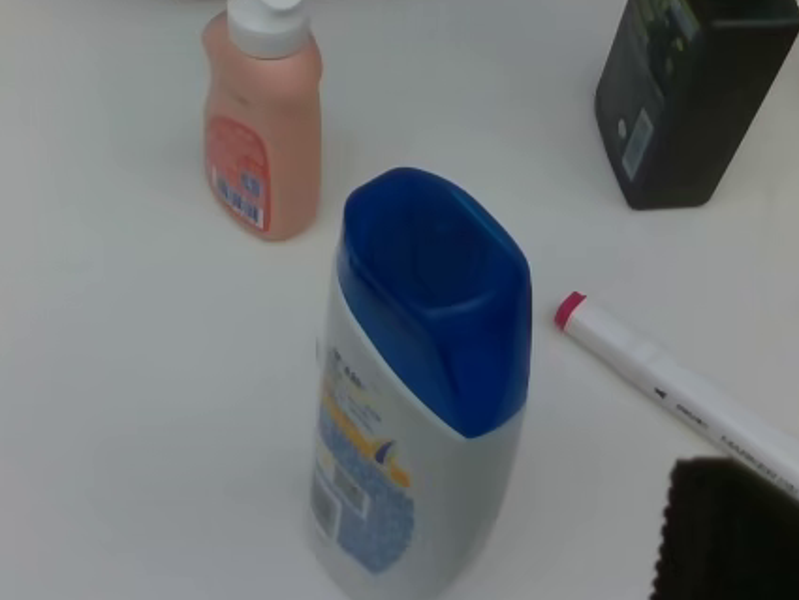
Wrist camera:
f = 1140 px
Operator: Am I, at my fingertips, closer than 3.9 inches to the tall spray bottle at pixel (416, 386)?
Robot: nope
